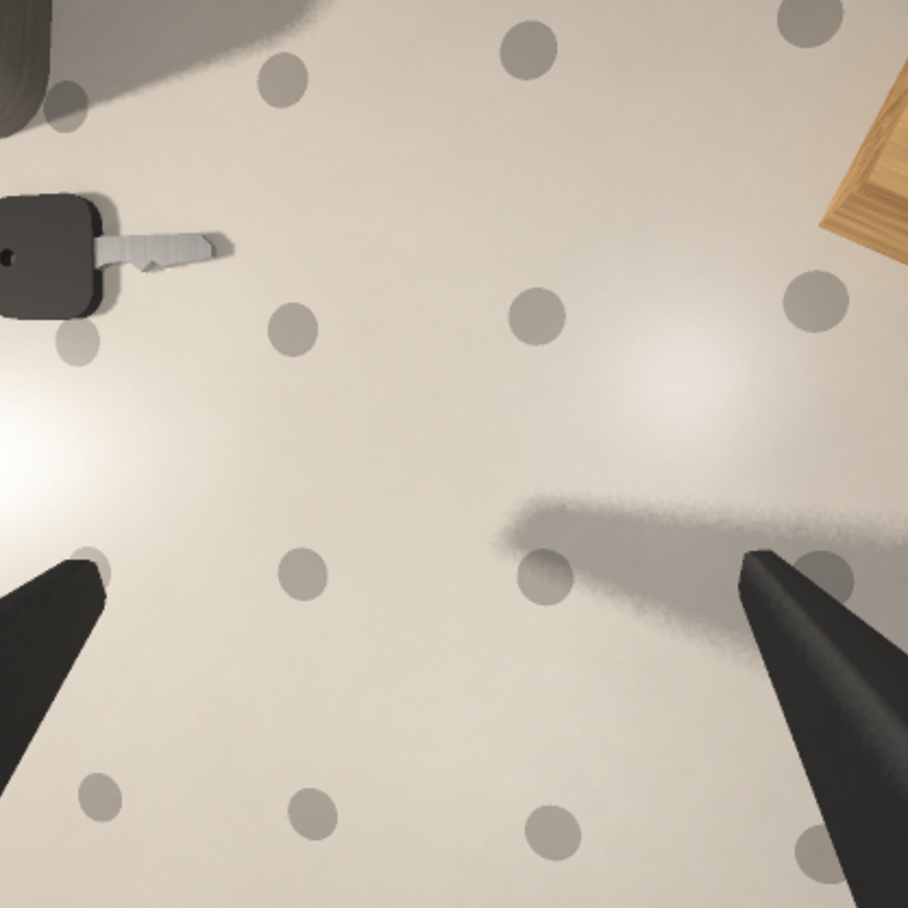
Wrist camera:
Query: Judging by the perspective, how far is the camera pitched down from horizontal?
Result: 75°
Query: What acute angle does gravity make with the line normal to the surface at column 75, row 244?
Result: 0°
